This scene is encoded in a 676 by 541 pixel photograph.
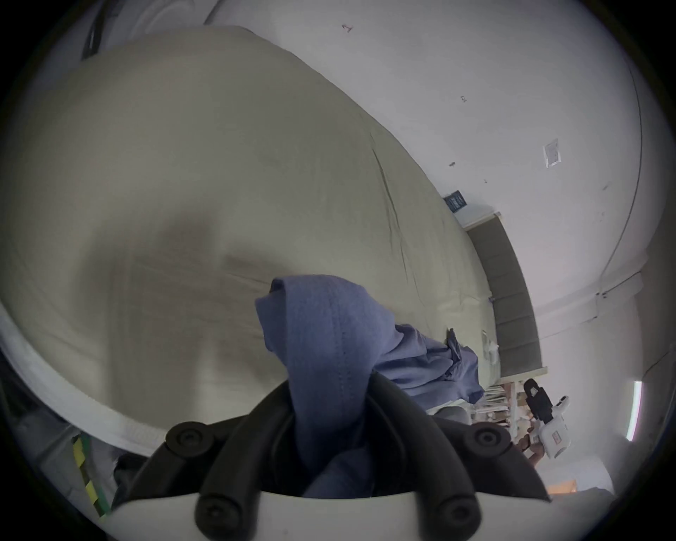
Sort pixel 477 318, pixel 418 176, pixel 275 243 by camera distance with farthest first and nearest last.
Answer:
pixel 418 176 > pixel 477 318 > pixel 275 243

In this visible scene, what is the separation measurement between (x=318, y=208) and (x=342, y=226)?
49mm

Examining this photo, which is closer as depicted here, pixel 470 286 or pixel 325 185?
pixel 325 185

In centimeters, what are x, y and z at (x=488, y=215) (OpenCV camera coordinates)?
(120.9, -45.0, 127.5)

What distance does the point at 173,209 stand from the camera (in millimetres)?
154

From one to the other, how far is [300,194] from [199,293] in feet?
0.637

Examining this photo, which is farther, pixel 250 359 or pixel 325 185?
pixel 325 185

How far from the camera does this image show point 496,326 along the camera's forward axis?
3.119 ft

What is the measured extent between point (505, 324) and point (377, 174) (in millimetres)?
1158

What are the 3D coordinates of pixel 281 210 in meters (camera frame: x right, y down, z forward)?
(-0.073, -0.079, 0.245)

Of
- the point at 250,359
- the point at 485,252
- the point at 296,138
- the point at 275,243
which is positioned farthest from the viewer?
the point at 485,252

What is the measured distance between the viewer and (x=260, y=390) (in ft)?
0.520

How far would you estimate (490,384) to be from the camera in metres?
0.641

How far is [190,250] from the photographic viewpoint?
159 millimetres

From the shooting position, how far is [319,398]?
65 millimetres

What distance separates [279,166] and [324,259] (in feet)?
0.514

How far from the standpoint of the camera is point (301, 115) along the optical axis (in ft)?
1.173

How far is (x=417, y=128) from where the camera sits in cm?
86.3

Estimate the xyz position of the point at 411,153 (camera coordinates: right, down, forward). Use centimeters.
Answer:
(43.1, -69.9, 100.6)

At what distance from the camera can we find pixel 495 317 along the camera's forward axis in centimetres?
97.7

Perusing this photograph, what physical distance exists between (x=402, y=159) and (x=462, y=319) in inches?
27.10

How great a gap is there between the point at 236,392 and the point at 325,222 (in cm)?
24.5

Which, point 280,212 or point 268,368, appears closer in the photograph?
point 268,368
